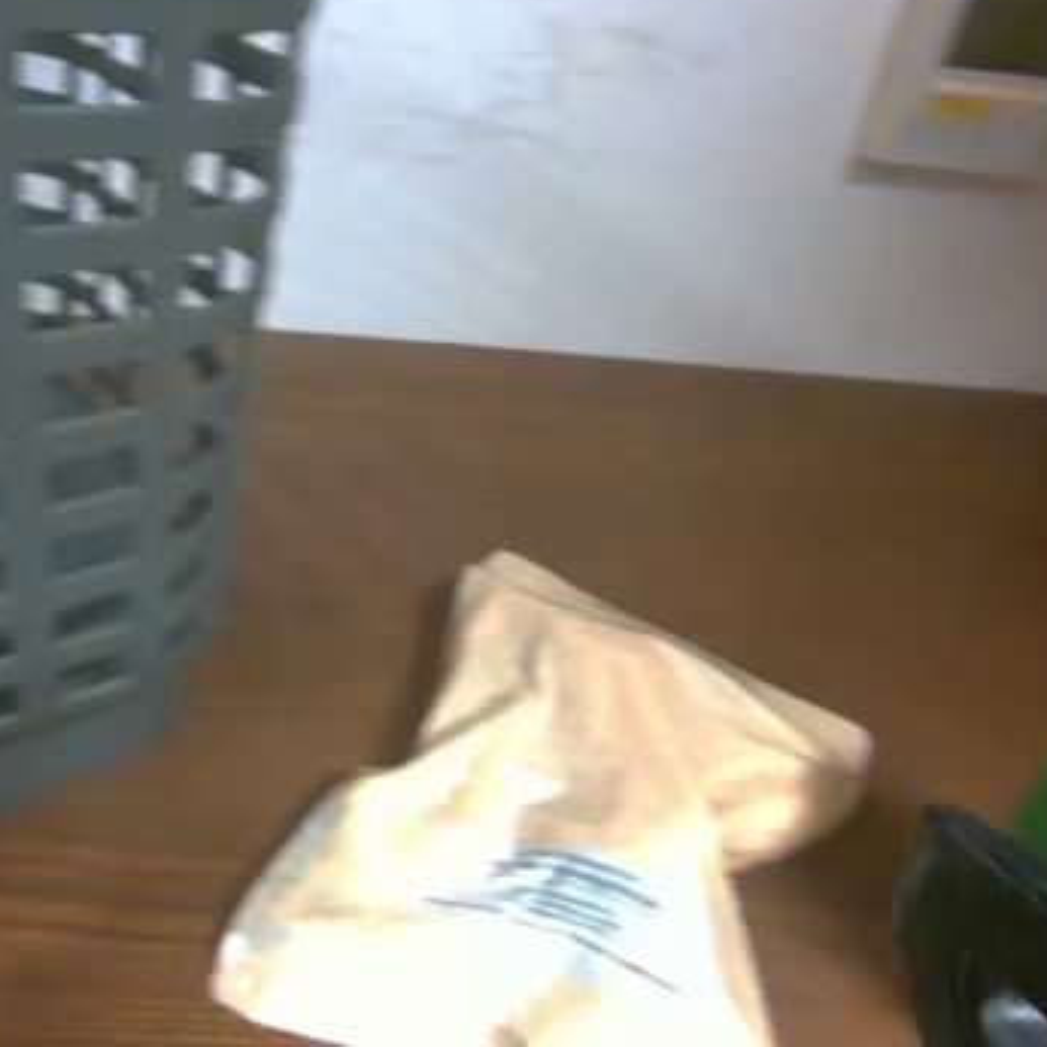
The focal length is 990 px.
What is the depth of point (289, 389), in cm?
55.1
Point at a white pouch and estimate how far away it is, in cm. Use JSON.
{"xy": [490, 905], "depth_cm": 25.3}
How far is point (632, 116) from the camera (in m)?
0.563
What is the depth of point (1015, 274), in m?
0.626
